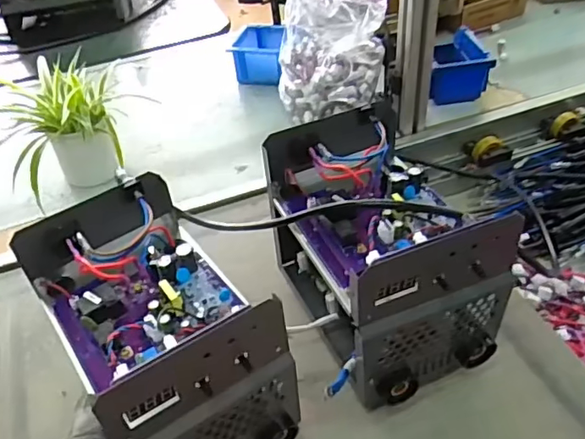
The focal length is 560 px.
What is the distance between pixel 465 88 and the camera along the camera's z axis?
90.6 centimetres

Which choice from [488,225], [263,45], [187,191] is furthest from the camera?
[263,45]

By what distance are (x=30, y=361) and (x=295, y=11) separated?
594mm

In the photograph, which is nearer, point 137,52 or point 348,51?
point 348,51

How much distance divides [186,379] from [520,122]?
0.730 metres

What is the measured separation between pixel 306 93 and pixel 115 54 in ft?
1.917

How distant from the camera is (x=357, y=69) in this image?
2.672 ft

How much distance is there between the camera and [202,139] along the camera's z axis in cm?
93.4

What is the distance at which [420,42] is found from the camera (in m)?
0.772

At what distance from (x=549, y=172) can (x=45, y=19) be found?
110.5cm

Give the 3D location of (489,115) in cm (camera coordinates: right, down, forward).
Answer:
(31.5, -16.6, 90.4)

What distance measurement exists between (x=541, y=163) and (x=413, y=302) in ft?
1.643

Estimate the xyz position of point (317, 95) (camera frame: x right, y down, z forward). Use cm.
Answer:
(3.7, -18.0, 81.3)

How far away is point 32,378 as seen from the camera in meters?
0.607

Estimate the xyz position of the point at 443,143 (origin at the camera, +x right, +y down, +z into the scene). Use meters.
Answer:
(0.237, -0.120, 0.890)

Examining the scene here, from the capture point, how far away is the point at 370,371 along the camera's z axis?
50.6cm

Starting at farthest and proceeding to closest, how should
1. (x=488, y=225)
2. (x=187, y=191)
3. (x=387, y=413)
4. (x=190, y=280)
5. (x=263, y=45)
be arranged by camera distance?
(x=263, y=45), (x=187, y=191), (x=387, y=413), (x=190, y=280), (x=488, y=225)

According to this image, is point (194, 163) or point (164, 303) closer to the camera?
point (164, 303)

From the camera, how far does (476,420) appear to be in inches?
20.53

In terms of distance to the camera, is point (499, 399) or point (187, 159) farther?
point (187, 159)

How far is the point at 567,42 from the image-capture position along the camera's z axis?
1.251 metres

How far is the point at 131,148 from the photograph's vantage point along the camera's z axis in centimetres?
88.7

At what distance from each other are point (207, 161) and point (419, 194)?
408 millimetres
